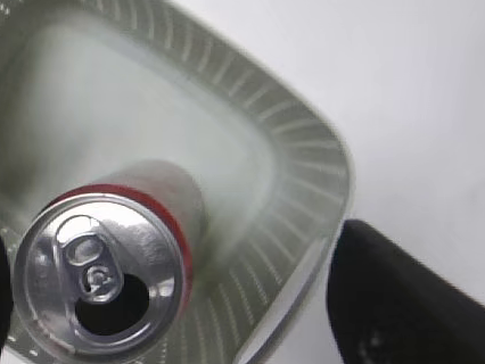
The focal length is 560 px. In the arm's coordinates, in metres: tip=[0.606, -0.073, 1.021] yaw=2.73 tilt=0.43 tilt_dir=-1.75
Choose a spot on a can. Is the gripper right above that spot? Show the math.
Can: pixel (107, 278)
Spot straight below the gripper: (184, 236)
Error right in the image ≈ -0.022 m
Error up in the image ≈ -0.012 m
Image right, in the arm's axes = (cos(yaw), sin(yaw)) = (cos(2.73), sin(2.73)) = (-0.916, 0.400)
Image up, in the arm's axes = (-sin(yaw), cos(yaw)) = (-0.400, -0.916)
Move = error right × image right + error up × image up = -0.022 × (-0.916, 0.400) + (-0.012) × (-0.400, -0.916) = (0.025, 0.002) m
Goal = tip + move = (0.606, -0.073) + (0.025, 0.002) = (0.631, -0.071) m
Length of the move = √(0.025² + 0.002²) = 0.025 m
Lined up (within 0.02 m)? 0.025 ≥ 0.02, so no
